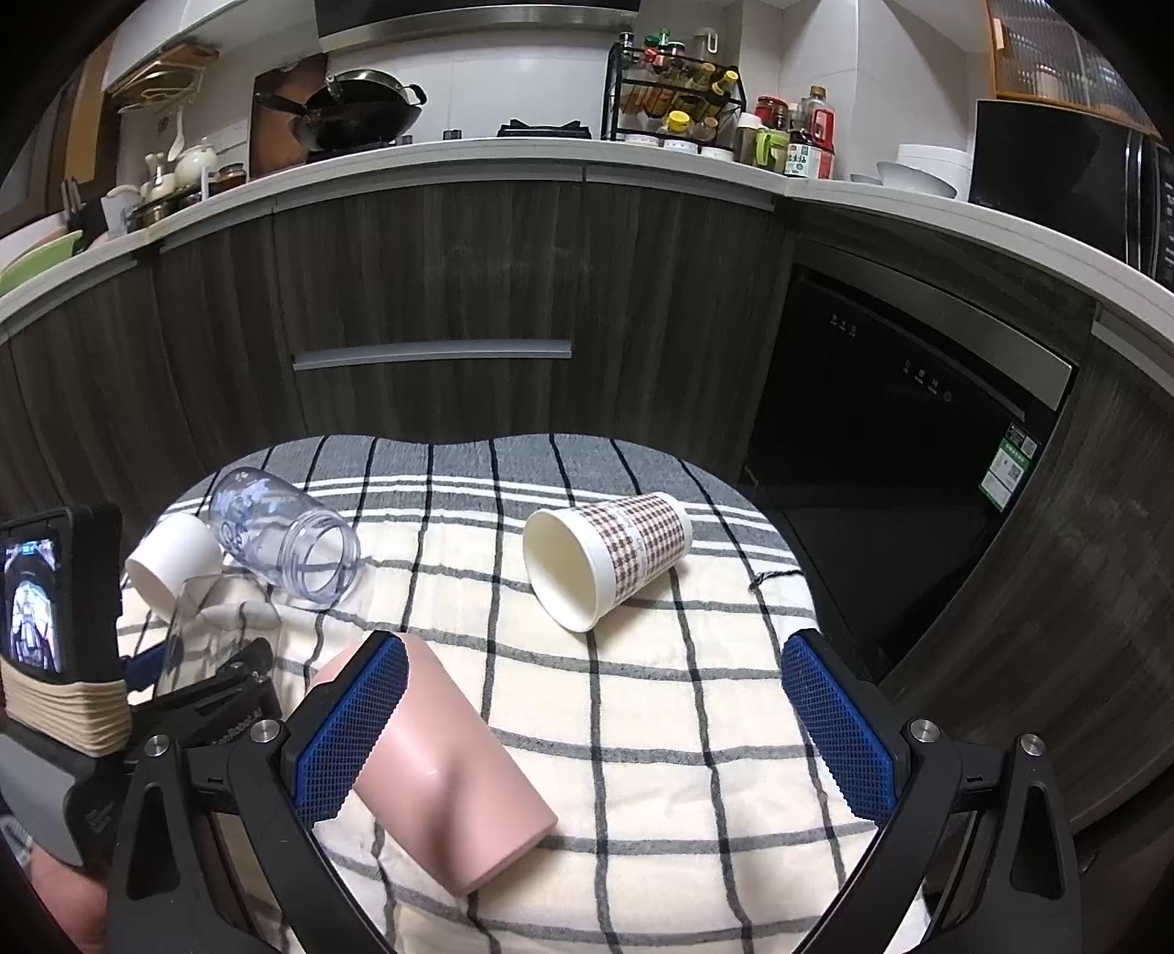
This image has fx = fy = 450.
**Question:** How long would the patterned paper cup at (593,555) be if I held it up to a ruler?
**Answer:** 0.105 metres

**Question:** the patterned paper cup at (593,555) how wide
**Answer:** 0.060 metres

**Question:** How distant is the pink cup at (438,780) from the patterned paper cup at (593,555)?
**Answer:** 0.135 metres

